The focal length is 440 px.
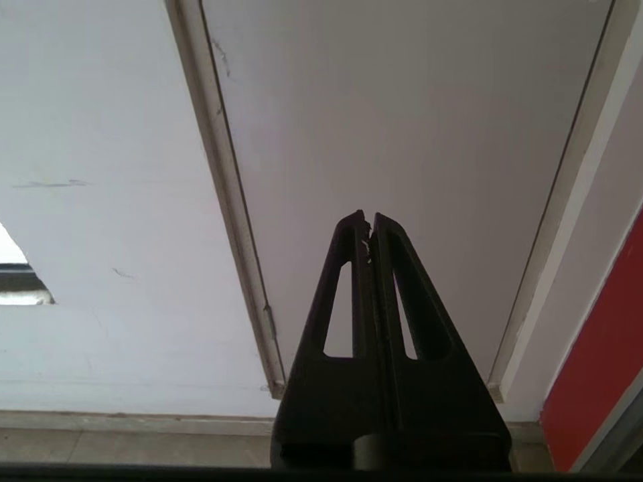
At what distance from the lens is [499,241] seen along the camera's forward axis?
751mm

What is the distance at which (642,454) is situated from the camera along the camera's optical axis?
787 mm

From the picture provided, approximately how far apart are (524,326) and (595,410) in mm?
189

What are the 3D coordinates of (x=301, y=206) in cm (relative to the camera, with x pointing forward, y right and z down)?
(72.9, -3.3, -5.8)

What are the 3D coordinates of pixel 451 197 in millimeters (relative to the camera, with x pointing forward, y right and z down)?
(698, 209, -71)

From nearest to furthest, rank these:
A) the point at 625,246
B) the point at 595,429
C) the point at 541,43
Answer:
the point at 541,43
the point at 625,246
the point at 595,429

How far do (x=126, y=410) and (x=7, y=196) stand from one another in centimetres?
70.3

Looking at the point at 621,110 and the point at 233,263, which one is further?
the point at 233,263

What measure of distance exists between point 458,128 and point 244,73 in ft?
1.016

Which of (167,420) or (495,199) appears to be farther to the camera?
(167,420)

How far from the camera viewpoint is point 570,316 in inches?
31.78

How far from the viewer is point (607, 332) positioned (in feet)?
2.399

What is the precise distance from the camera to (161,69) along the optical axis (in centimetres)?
56.5

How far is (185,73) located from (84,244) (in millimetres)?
392

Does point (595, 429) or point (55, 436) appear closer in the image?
point (595, 429)

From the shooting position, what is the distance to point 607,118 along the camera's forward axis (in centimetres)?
57.9

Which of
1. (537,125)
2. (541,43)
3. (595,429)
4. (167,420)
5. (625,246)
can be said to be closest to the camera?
(541,43)

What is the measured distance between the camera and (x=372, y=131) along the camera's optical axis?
0.635 metres

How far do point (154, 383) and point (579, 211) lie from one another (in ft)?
3.260

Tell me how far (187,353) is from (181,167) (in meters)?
0.490

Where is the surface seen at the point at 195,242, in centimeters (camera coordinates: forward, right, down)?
(75.6, -21.8, 0.2)

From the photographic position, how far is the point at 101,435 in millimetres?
1219

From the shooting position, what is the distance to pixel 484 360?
974 mm
